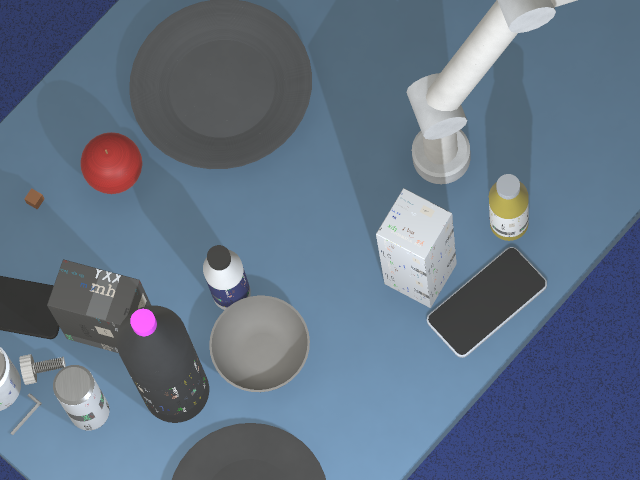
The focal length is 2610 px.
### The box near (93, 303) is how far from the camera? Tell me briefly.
The camera sees the box near (93, 303) at a depth of 3.32 m.

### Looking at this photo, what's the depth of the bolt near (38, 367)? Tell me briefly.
The bolt near (38, 367) is at a depth of 3.43 m.

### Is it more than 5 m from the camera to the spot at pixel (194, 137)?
nope

